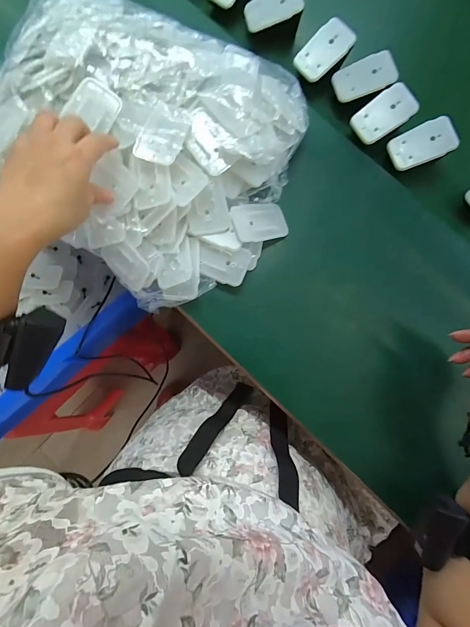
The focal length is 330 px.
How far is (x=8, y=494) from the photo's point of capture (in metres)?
0.178

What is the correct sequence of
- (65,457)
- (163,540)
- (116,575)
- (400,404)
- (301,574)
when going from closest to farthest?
(116,575) < (163,540) < (301,574) < (400,404) < (65,457)

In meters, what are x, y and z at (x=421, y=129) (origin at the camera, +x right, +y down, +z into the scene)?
(0.216, -0.213, 0.378)

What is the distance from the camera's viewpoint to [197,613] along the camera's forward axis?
6.21 inches

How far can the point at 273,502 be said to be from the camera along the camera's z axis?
9.67 inches

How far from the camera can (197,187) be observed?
0.345 meters

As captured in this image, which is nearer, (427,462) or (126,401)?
(427,462)

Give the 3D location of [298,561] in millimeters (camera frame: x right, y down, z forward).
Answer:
(41, 161, 211)

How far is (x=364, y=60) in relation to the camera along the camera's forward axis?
0.385 m

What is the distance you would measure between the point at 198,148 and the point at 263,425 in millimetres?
333

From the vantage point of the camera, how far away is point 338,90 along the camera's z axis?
0.394 meters

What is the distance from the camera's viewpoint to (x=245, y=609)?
179 mm

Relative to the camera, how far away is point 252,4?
396 mm

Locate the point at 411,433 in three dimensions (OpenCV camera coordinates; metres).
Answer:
(0.201, 0.136, 0.372)

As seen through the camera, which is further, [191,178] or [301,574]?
[191,178]

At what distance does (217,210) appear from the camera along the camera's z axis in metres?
0.357

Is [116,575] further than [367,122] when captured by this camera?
No

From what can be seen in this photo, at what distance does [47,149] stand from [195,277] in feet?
0.566

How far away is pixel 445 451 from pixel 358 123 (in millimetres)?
389

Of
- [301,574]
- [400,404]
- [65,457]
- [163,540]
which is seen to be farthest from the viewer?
[65,457]

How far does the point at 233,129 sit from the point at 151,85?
104 mm

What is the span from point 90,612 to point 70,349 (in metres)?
0.394

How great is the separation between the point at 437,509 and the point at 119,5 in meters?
0.617
